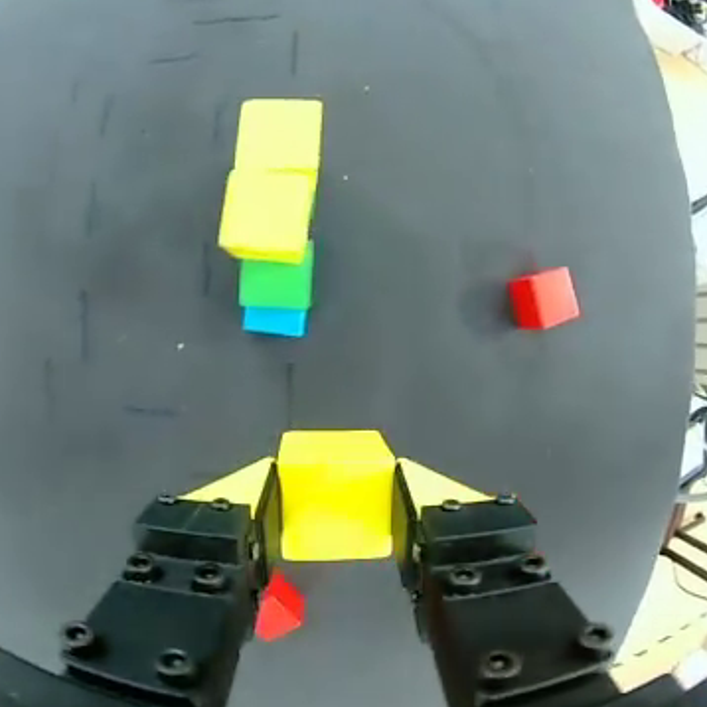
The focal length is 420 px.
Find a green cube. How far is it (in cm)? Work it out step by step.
Pixel: (269, 283)
Edges: (241, 275), (311, 275)
Apparent size = 311 − 241 = 70 px
Actual size ≈ 3.0 cm
Distance = focal length × actual size / apparent size = 420 × 3.0 / 70 = 18.0 cm
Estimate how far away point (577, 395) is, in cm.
24.2
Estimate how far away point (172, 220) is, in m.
0.233
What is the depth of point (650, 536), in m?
0.243
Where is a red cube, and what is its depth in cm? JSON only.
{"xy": [542, 297], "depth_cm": 21.2}
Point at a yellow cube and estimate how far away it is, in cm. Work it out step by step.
Pixel: (265, 220)
Edges: (261, 259), (271, 173)
Apparent size = √((271 − 261)² + (259 − 173)²) = 87 px
Actual size ≈ 3.2 cm
Distance = focal length × actual size / apparent size = 420 × 3.2 / 87 = 15.4 cm
